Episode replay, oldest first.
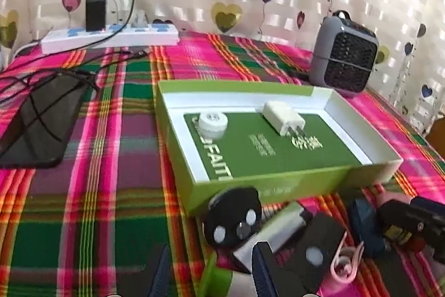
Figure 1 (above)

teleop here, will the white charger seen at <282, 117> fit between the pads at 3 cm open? no
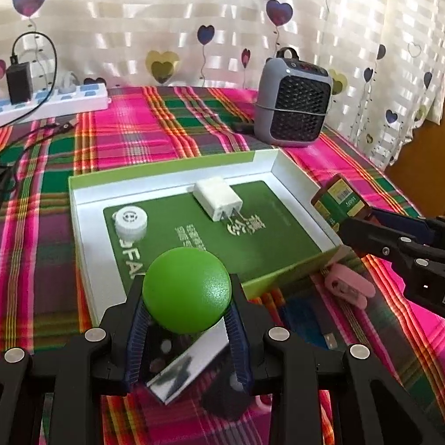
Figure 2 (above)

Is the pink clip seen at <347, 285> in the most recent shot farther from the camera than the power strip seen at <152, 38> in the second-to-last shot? no
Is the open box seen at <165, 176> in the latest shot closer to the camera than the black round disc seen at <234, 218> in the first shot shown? no
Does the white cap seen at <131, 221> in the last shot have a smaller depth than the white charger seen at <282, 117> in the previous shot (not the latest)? yes
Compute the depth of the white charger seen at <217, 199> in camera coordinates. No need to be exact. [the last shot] around 25 cm
